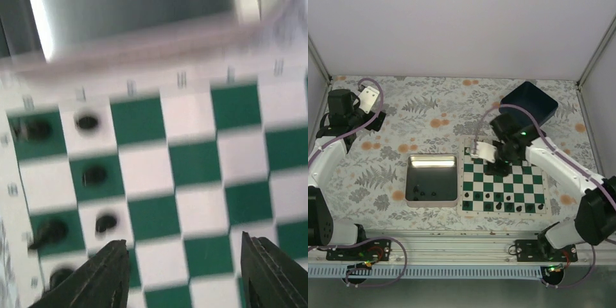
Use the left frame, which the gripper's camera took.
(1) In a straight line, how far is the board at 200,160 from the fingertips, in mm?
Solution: approx 118 mm
